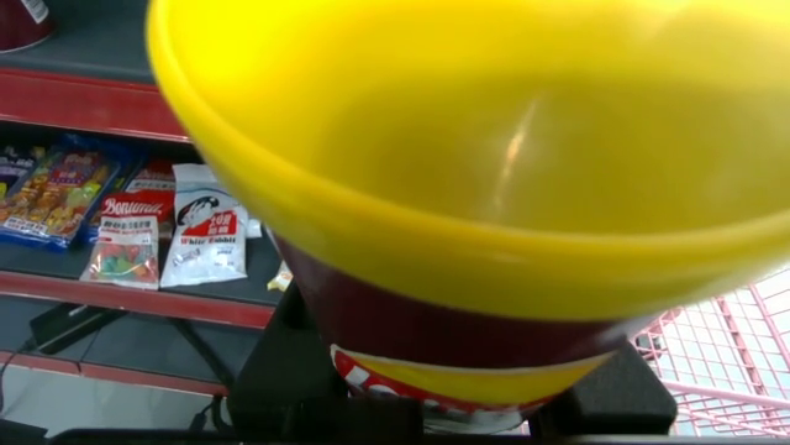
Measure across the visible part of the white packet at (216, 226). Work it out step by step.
True size ≈ 11.6 cm
Edge pixels: (175, 226), (246, 227)
Apparent size = √((246 - 175)² + (227 - 226)²) = 71 px
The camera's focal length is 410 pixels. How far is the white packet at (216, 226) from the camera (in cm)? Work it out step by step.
Depth = focal length × true size / apparent size = 410 × 11.6 / 71 = 67.0 cm
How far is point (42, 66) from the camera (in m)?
0.304
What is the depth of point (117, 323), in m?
1.027
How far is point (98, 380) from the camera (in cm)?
103.2
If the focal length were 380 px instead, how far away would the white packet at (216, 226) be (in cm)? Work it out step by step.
Depth = focal length × true size / apparent size = 380 × 11.6 / 71 = 62.1 cm
